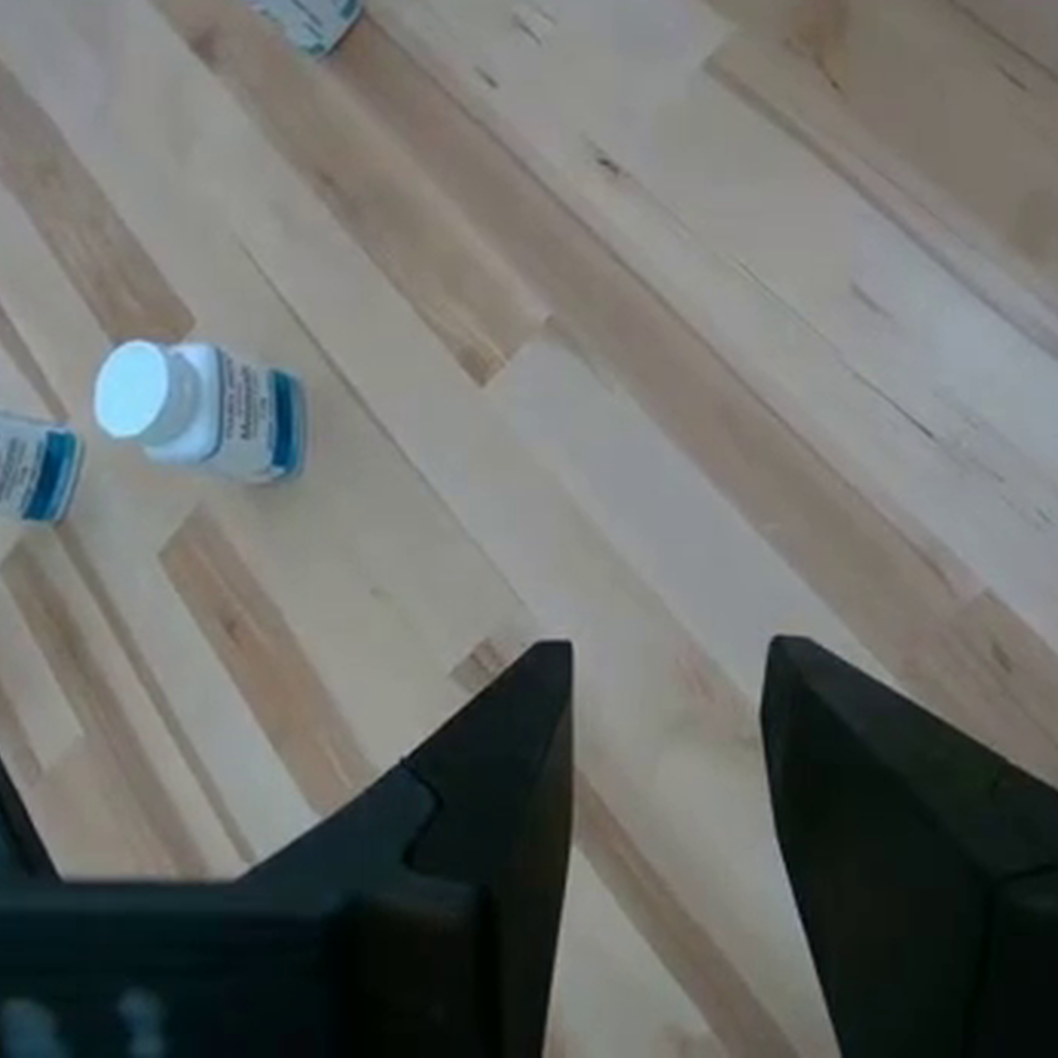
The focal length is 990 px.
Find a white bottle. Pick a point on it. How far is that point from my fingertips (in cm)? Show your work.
Where the fingertips would meet: at (679, 688), depth ≈ 10.9 cm
White bottle: at (194, 402), depth ≈ 39.1 cm
Ahead = object depth - fingertip depth = 39.1 - 10.9 = 28.2 cm
Right of the fingertips ≈ -16.5 cm
Down from the fingertips ≈ -6.5 cm
Total distance = √(ahead² + right² + down²) = √(28.2² + (-16.5)² + (-6.5)²) = 33.3 cm
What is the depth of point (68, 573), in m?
0.503
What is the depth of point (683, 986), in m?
0.353
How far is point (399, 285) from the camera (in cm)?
44.2
